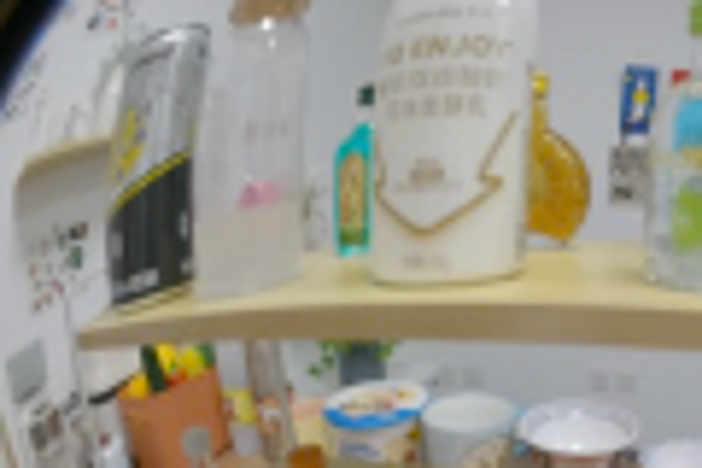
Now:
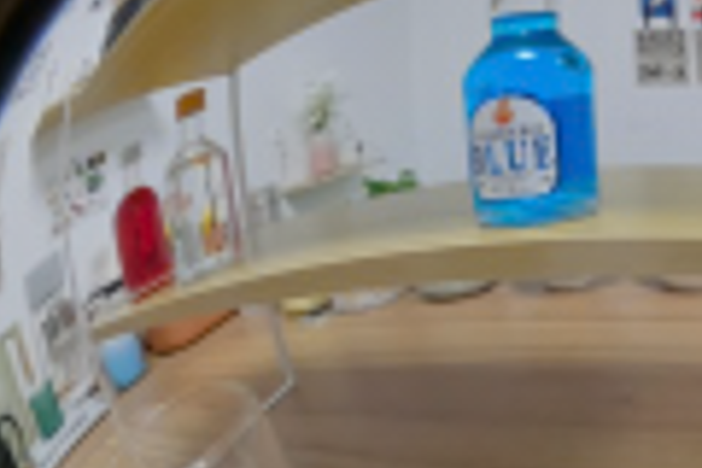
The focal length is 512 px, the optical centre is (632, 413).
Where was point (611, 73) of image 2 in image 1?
hidden
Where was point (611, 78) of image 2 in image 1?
hidden
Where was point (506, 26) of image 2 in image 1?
out of view
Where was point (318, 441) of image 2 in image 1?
out of view
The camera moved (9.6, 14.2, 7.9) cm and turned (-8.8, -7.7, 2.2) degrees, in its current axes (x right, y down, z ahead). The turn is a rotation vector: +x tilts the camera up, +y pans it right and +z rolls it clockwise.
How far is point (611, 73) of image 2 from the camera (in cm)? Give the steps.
In image 1: hidden, so can't triangulate
Depth ≈ 156.3 cm
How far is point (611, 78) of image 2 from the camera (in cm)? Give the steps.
In image 1: hidden, so can't triangulate
Depth ≈ 157.8 cm
